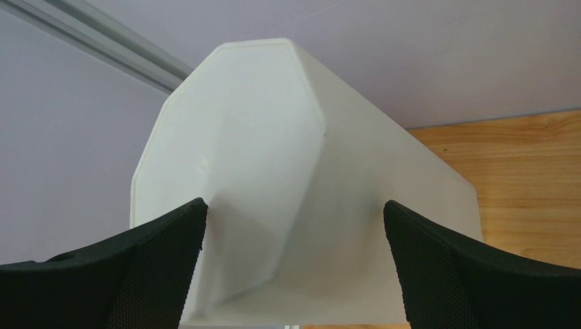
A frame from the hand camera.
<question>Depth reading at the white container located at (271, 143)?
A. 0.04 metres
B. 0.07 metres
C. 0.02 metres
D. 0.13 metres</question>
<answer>D.</answer>
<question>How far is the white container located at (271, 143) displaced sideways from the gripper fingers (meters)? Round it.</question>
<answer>0.01 metres left</answer>
